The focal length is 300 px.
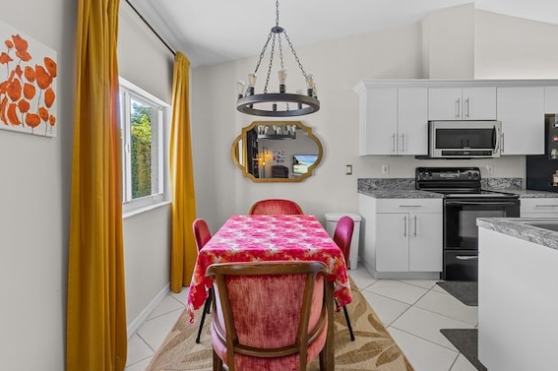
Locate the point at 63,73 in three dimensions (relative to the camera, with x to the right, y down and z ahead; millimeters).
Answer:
(-1103, -574, 1517)

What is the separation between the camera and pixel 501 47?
12.6 feet

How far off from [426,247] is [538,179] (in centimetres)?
171

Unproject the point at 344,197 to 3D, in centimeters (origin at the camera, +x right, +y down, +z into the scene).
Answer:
(85, 15, 396)

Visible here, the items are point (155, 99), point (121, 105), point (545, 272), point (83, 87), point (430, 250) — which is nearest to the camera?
point (545, 272)

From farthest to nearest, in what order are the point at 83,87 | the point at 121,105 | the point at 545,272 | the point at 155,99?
the point at 155,99 > the point at 121,105 > the point at 83,87 > the point at 545,272

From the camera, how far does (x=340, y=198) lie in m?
3.95

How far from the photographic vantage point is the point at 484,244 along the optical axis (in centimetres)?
169

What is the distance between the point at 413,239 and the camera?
133 inches

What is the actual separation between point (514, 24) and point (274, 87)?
3.09m

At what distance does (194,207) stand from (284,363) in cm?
235

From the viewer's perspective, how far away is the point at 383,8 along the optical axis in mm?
3288

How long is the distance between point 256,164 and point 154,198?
4.52ft

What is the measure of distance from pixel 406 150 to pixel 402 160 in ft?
1.12

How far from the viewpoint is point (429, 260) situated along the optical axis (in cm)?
337

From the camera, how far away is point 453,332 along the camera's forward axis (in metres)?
2.33

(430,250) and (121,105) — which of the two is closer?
(121,105)

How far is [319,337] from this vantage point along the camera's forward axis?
1.48 meters

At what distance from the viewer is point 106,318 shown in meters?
1.66

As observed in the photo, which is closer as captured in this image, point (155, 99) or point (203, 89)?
point (155, 99)

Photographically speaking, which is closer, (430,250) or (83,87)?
(83,87)

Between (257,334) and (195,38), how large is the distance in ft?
9.60

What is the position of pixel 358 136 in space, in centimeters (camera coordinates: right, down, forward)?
(102, -63, 392)
